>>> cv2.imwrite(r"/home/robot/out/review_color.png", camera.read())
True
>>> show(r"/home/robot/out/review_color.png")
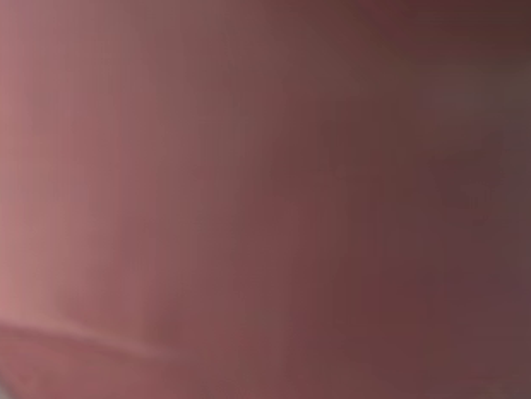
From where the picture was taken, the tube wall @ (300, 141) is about ten centimetres away.
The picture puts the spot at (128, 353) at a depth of nine centimetres.
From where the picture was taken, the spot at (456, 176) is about eleven centimetres away.
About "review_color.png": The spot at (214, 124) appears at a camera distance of ten centimetres.
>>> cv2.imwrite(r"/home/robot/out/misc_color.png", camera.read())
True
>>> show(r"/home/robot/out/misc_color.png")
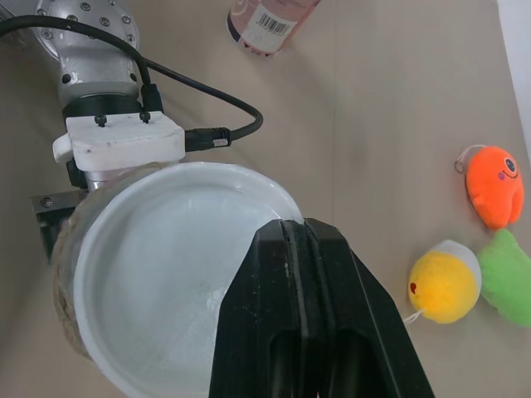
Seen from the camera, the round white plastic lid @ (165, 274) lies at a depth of ten centimetres.
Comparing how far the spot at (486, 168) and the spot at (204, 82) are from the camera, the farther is the spot at (486, 168).
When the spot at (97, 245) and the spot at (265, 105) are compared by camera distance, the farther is the spot at (265, 105).
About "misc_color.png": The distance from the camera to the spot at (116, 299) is nine centimetres.
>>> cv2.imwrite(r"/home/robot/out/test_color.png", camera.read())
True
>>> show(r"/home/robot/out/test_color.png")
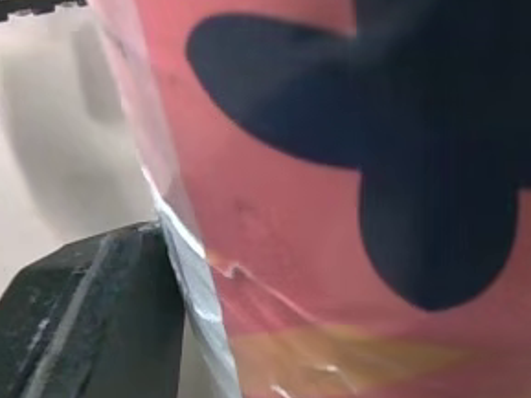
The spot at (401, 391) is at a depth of six centimetres.
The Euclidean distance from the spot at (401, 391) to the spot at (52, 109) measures eleven centimetres.
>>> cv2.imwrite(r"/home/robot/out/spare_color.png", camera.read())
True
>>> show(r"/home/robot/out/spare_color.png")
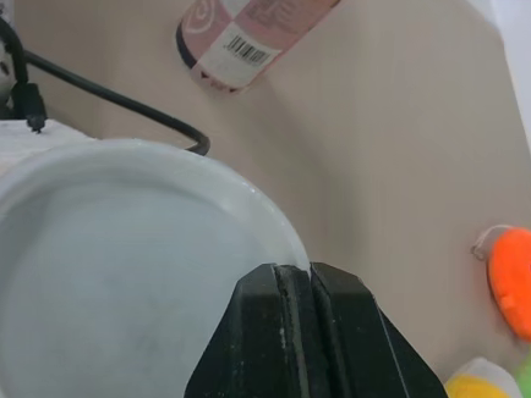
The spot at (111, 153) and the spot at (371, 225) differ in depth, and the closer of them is the spot at (111, 153).
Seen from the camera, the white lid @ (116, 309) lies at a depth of ten centimetres.
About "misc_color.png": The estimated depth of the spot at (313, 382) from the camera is six centimetres.
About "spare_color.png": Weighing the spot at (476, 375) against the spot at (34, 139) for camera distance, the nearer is the spot at (34, 139).
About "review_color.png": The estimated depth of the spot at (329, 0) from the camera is ten centimetres.
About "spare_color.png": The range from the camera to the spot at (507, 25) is seventy-six centimetres.
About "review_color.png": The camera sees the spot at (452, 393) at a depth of nine centimetres.
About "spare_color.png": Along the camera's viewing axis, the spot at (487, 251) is forty-six centimetres out.
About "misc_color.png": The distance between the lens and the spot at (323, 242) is seven centimetres.
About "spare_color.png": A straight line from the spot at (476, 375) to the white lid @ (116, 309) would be thirty-one centimetres long.
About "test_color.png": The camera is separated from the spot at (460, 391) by six centimetres.
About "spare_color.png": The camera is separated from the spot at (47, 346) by nine centimetres.
